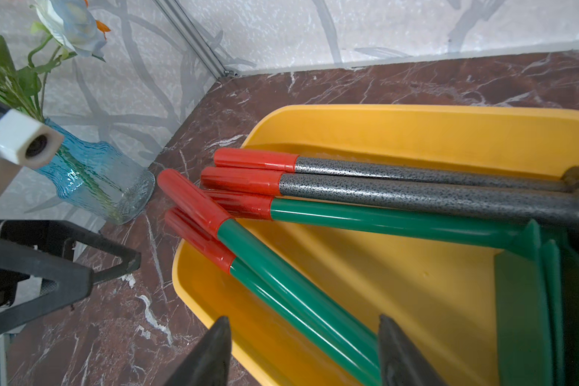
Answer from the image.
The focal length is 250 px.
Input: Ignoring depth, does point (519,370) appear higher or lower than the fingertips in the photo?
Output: Lower.
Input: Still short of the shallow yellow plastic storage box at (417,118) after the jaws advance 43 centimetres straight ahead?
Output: Nope.
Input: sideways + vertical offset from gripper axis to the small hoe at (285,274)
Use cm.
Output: Left 1.5 centimetres and down 6.0 centimetres.
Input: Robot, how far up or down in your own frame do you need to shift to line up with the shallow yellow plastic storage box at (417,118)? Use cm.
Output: Up 3.2 centimetres.
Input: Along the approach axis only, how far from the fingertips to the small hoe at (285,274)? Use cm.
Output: ~8.5 centimetres.
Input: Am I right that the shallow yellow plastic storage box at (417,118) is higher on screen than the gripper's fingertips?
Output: Yep.
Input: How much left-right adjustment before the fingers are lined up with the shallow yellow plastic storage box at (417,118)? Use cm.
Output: Right 11.1 centimetres.
